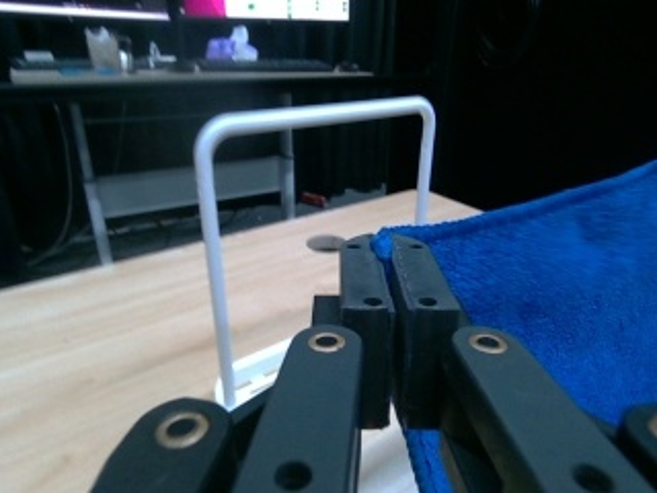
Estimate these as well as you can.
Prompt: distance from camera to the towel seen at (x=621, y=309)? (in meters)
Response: 0.164

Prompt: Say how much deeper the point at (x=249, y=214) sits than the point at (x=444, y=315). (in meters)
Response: 2.180

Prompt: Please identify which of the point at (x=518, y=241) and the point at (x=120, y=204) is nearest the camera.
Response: point at (x=518, y=241)

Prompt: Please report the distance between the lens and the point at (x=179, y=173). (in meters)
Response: 1.691

